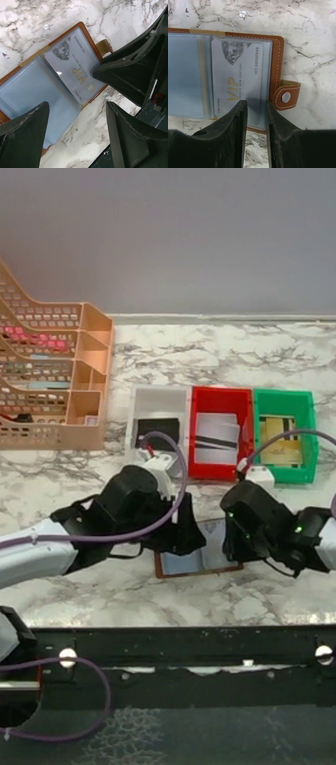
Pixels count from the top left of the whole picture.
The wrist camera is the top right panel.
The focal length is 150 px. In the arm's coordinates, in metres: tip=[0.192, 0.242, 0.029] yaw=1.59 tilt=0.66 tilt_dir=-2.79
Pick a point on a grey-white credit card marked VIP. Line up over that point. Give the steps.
Grey-white credit card marked VIP: at (237, 80)
Going straight down, the gripper lands at: (256, 102)
Gap right in the image ≈ -0.020 m
Gap up in the image ≈ 0.022 m
Image right, in the arm's axes = (cos(yaw), sin(yaw)) = (cos(1.59), sin(1.59)) = (-0.019, 1.000)
Image up, in the arm's axes = (-sin(yaw), cos(yaw)) = (-1.000, -0.019)
Move = gap right × image right + gap up × image up = -0.020 × (-0.019, 1.000) + 0.022 × (-1.000, -0.019) = (-0.022, -0.020) m
Goal = tip + move = (0.192, 0.242) + (-0.022, -0.020) = (0.170, 0.222) m
Length of the move = √((-0.022)² + (-0.020)²) = 0.030 m
Already lined up (within 0.02 m)? 0.030 ≥ 0.02, so no
